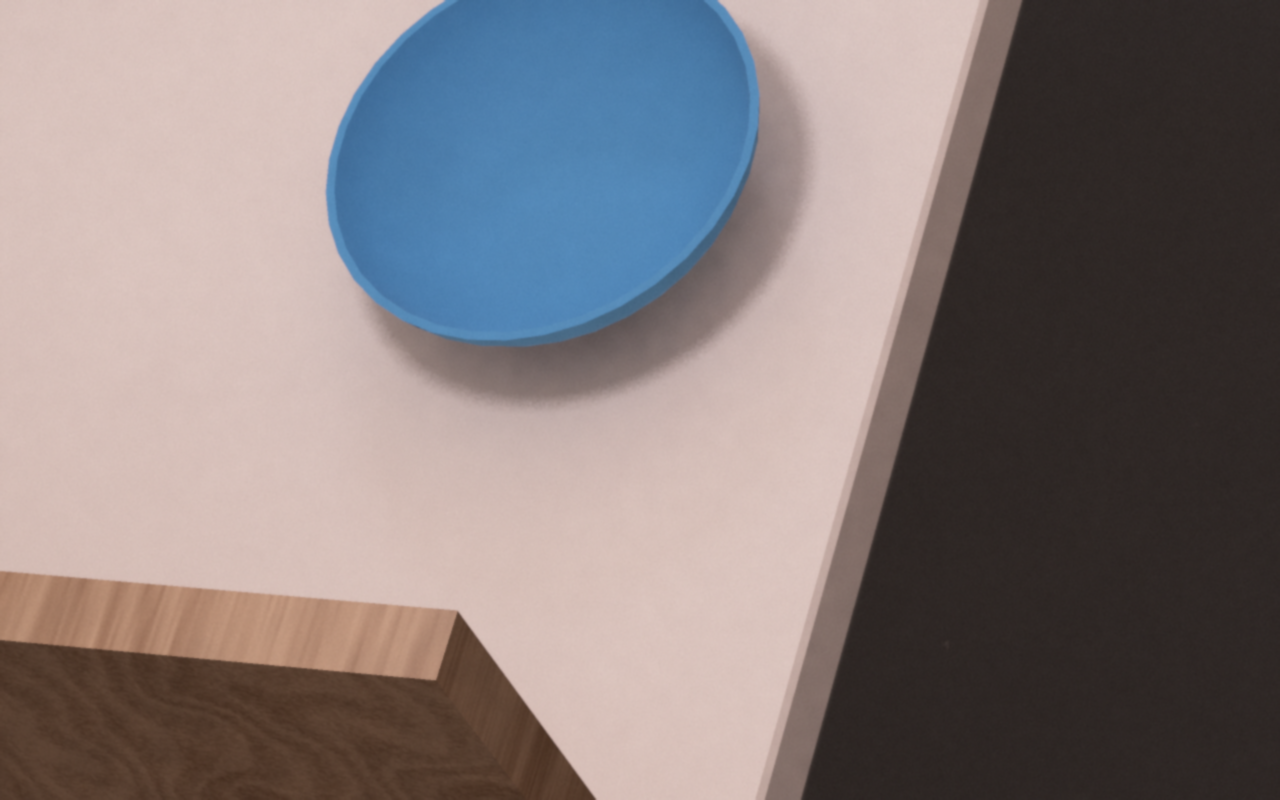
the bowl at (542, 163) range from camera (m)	1.73
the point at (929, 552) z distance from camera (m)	2.35
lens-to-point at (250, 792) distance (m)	1.47
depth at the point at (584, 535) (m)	1.66
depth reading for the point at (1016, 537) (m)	2.34
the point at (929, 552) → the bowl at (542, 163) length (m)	0.65
